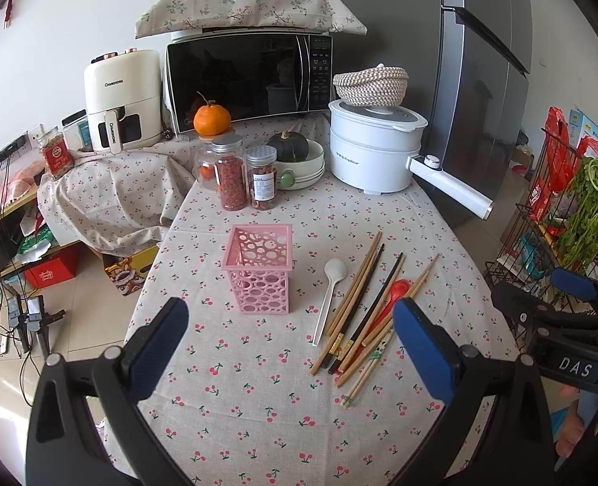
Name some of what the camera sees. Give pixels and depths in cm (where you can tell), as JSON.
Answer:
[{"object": "black microwave", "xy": [245, 81], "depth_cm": 50.8}, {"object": "cherry-print tablecloth", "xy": [261, 418], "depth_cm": 21.6}, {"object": "pink perforated utensil holder", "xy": [261, 269], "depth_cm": 25.2}, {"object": "white electric pot", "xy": [372, 148], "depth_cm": 45.4}, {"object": "white spoon", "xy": [332, 283], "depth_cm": 35.5}, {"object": "grey refrigerator", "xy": [479, 81]}]

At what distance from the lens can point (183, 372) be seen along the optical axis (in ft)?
0.814

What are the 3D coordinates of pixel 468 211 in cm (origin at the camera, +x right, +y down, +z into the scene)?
(76.2, -12.9, 90.0)

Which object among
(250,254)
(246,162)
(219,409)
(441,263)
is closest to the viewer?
(219,409)

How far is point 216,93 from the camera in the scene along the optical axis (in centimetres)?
49.9

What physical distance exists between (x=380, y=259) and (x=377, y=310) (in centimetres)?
10.8

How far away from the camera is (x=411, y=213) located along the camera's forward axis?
1.618 feet

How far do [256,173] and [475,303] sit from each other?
1.477 feet

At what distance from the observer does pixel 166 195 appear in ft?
1.996

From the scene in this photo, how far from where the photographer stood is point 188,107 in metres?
0.486

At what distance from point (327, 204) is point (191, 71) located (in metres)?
0.454

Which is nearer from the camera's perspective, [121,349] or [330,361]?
[121,349]

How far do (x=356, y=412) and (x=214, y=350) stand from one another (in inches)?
7.42

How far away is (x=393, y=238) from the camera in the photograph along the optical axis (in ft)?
1.435

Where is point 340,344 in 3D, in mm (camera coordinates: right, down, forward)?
(54, 130, 289)

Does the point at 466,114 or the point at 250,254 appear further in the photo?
the point at 466,114

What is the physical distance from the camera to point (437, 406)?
0.210 m

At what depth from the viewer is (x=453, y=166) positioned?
596mm
